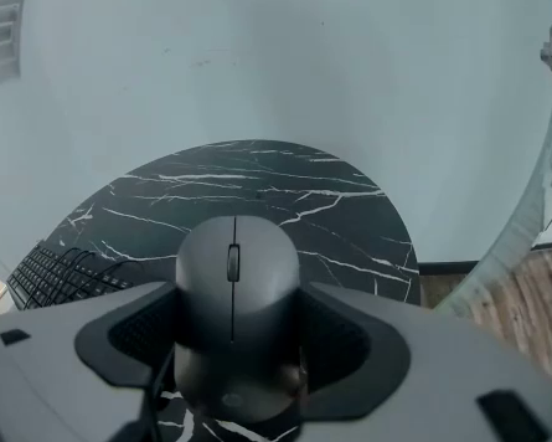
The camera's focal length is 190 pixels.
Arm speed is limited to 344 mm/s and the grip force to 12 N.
quick check: pixel <209, 46> or pixel <81, 104> closer to cam? It looks like pixel <209, 46> is nearer.
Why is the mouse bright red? The mouse isn't red; it is grey.
Okay, the mouse at <235, 282> versus pixel <135, 273>: which one's closer to the camera? The mouse at <235, 282> sits closer.
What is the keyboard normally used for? Typing on a computer.
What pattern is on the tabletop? It has thin white, marble-like veins on a dark surface.
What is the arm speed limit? The arm speed limit is 344 mm/s.
